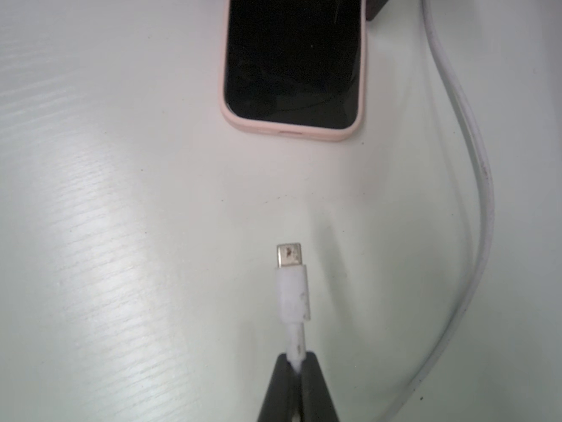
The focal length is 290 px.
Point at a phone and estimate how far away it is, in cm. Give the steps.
Pixel: (293, 83)
Opposite edges: (225, 45), (364, 49)
Span in pixels = √((364 - 225)² + (49 - 45)²) = 139 px
True span ≈ 8.0 cm
Depth = focal length × true span / span in pixels = 290 × 8.0 / 139 = 16.7 cm
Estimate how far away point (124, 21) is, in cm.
14.7
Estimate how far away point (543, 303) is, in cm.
18.6
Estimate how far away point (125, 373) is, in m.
0.137
